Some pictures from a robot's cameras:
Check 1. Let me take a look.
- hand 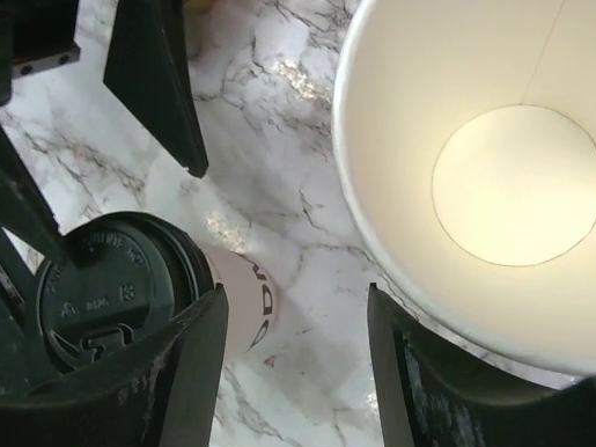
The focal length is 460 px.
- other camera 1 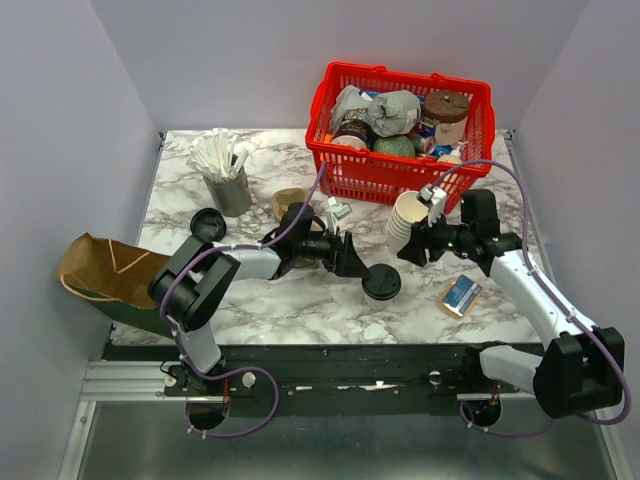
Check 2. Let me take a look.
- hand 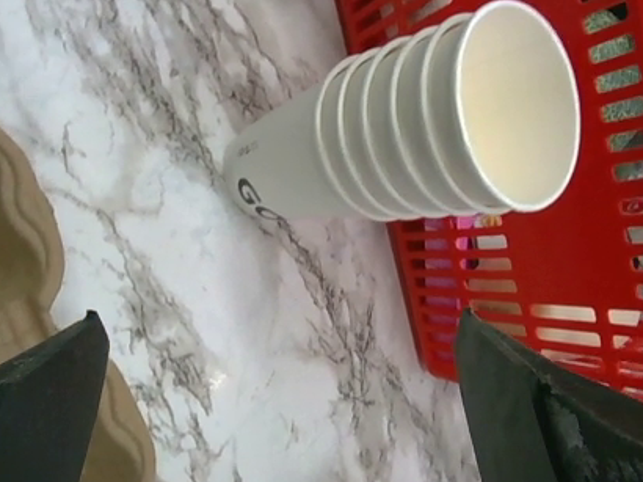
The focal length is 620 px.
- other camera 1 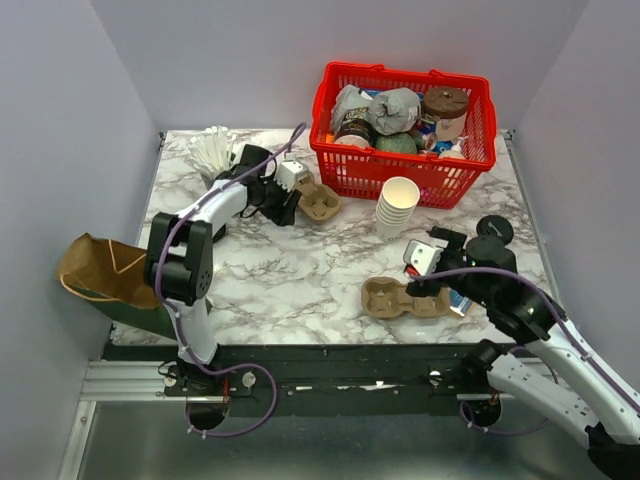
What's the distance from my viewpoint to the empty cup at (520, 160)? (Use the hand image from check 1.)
Roughly 167 millimetres.

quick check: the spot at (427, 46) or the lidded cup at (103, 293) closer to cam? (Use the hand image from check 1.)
The spot at (427, 46).

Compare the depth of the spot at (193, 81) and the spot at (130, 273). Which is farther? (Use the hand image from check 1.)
The spot at (193, 81).

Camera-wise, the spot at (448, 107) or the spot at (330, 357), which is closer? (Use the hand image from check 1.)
The spot at (448, 107).

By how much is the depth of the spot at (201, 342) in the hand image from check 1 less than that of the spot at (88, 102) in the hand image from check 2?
223 millimetres.

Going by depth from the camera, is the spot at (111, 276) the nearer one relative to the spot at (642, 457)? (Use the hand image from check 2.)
No.

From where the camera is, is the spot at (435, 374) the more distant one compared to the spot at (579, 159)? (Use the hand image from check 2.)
Yes.

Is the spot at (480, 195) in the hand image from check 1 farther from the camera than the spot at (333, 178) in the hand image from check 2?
No.

